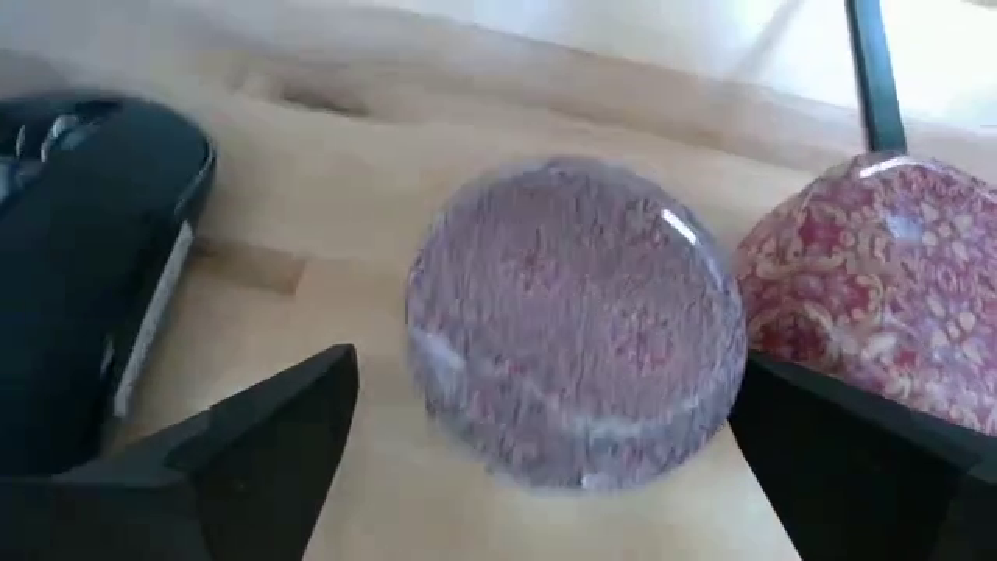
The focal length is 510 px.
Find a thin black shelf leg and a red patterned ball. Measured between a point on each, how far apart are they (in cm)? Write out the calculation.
Thin black shelf leg: at (873, 70), depth ≈ 17.8 cm
Red patterned ball: at (896, 289), depth ≈ 8.9 cm
Offset in the image plane ≈ 9.9 cm
Depth offset = 17.8 - 8.9 = 8.9 cm
Total distance = sqrt(offset in the image plane^2 + depth offset^2) = sqrt(9.9^2 + 8.9^2) = 13.3 cm
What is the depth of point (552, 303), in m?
0.09
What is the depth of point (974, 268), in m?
0.09
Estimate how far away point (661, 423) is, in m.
0.08
